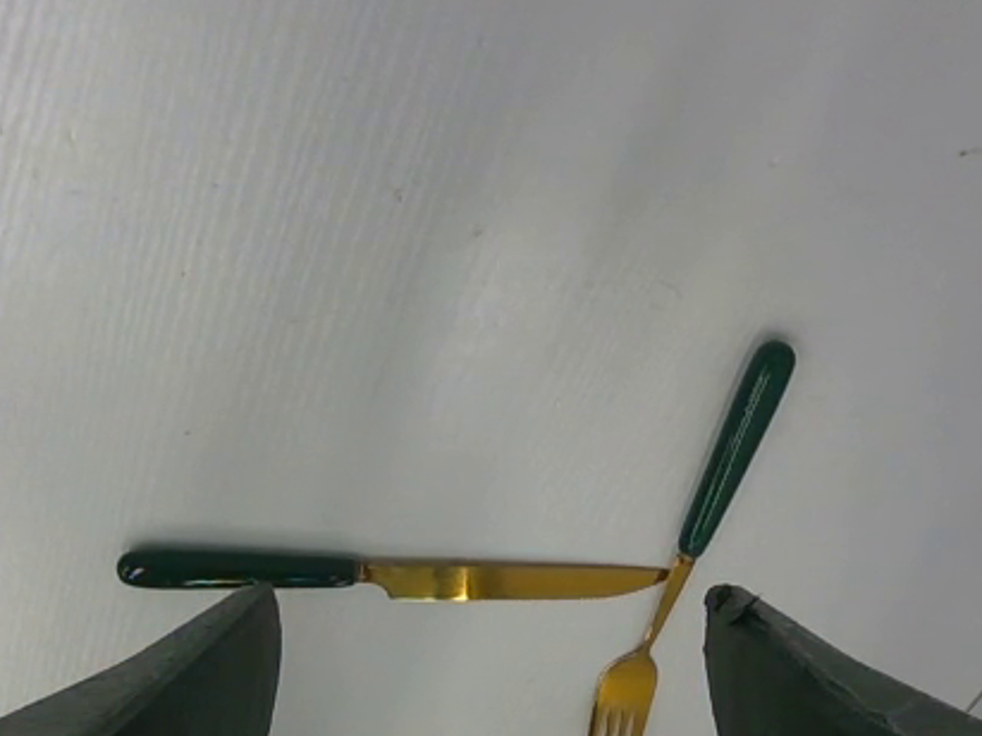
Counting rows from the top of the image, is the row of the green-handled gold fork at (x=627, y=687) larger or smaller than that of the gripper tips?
The row number is larger for the green-handled gold fork at (x=627, y=687).
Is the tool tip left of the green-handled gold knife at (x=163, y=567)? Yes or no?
no
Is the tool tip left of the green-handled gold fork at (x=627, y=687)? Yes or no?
yes
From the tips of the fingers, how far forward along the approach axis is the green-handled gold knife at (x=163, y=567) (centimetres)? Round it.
Approximately 10 cm.
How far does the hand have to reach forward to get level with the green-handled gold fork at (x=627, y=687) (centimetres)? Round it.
Looks like 9 cm.
